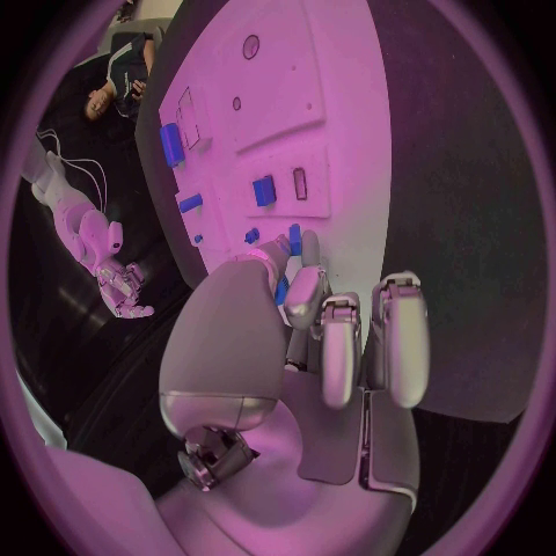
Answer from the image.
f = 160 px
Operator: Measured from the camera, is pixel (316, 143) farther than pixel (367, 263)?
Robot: Nope
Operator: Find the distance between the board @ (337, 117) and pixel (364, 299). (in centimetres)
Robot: About 14.4 cm
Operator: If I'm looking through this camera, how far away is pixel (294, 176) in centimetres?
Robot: About 13.3 cm
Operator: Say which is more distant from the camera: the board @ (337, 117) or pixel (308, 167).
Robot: Pixel (308, 167)
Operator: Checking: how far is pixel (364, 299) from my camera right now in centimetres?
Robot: About 15.8 cm
